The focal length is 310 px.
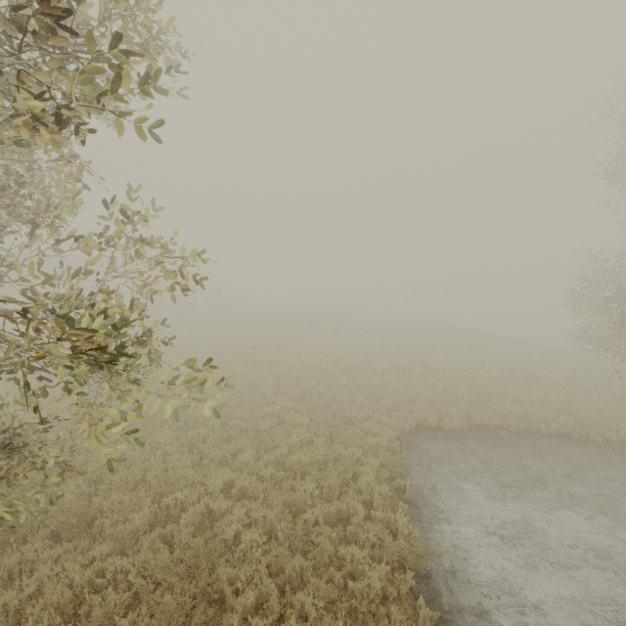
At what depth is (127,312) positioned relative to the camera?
3645 mm

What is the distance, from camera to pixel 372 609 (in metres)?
4.95

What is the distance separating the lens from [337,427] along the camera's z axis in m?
11.0

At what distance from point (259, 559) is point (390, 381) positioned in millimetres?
10568

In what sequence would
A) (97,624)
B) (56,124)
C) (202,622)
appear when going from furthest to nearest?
1. (202,622)
2. (97,624)
3. (56,124)

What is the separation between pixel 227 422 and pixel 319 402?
3.57 metres

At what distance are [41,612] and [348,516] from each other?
5634mm

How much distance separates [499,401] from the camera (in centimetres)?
1446

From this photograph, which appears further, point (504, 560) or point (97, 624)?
point (504, 560)

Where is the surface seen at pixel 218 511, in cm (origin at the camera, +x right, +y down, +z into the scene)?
(-210, 441, 698)

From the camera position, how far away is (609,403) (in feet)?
50.7

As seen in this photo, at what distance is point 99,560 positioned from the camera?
5570mm

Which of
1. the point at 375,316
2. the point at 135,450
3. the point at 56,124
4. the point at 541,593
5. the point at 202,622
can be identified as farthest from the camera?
the point at 375,316

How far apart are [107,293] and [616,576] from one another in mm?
10940

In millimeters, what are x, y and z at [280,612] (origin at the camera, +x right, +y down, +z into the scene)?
(-552, 5047, 5270)

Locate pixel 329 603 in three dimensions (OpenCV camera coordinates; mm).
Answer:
(282, 5077, 5461)

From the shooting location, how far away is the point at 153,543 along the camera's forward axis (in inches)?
244

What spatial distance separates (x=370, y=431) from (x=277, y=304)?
112ft

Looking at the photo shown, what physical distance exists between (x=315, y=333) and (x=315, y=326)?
11.8 feet

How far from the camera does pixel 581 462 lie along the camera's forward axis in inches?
418

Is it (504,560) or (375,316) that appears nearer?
(504,560)

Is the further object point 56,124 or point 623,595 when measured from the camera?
point 623,595
